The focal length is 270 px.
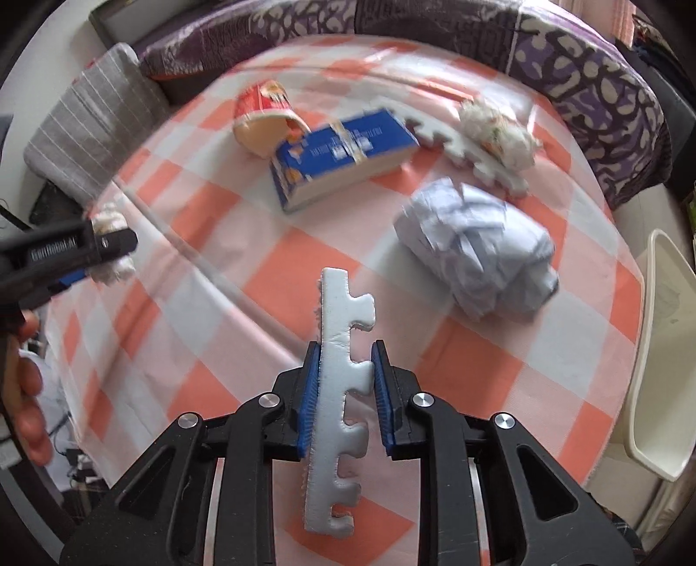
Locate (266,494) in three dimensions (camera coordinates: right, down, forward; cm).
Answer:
(-1.8, 4.6, 4.3)

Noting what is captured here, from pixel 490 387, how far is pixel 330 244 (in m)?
0.126

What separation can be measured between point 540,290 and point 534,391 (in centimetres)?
6.6

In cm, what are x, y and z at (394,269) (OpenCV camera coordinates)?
(2.7, -0.9, 15.3)

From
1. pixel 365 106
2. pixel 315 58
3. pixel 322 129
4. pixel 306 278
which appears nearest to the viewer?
pixel 306 278

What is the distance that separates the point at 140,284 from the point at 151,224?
6.5 cm

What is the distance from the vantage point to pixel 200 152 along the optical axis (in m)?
0.230

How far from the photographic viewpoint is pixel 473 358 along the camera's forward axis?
13.0cm

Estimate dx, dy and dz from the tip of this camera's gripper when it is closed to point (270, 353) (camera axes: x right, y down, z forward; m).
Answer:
(-0.046, 0.004, 0.018)

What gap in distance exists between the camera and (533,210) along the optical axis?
0.150 metres

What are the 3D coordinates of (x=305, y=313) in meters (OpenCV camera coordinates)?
(-0.024, 0.017, 0.152)

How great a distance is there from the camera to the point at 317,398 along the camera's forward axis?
0.315ft

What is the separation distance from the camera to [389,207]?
0.168 meters

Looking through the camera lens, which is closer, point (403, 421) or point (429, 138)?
point (403, 421)

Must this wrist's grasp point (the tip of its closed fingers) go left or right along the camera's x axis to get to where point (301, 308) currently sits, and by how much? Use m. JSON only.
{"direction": "left", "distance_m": 0.028}

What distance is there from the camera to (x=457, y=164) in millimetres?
171

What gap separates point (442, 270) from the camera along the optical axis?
11.7cm

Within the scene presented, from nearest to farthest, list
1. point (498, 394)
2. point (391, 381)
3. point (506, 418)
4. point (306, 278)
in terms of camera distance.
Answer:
1. point (506, 418)
2. point (391, 381)
3. point (498, 394)
4. point (306, 278)

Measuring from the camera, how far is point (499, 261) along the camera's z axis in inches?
3.73

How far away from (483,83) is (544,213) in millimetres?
182

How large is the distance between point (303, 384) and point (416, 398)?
0.123ft

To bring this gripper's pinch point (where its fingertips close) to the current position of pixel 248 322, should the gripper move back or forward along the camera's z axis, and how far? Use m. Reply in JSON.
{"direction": "forward", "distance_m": 0.027}

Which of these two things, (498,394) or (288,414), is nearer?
(288,414)

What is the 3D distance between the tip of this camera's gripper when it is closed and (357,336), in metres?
0.016

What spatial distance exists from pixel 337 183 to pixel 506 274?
0.404 ft

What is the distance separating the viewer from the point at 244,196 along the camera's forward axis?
192mm

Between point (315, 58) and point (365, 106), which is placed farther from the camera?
point (315, 58)
